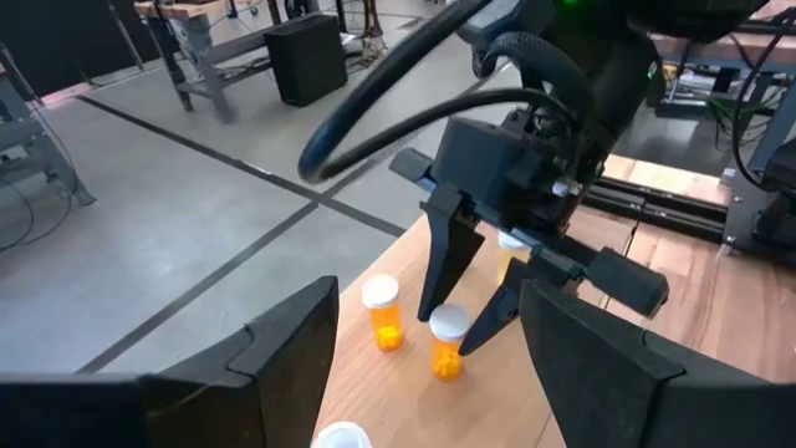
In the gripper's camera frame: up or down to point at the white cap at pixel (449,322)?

down

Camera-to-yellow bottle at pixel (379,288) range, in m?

0.291

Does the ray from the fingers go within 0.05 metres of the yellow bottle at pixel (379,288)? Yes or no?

no

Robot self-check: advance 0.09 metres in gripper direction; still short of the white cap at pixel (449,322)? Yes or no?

yes

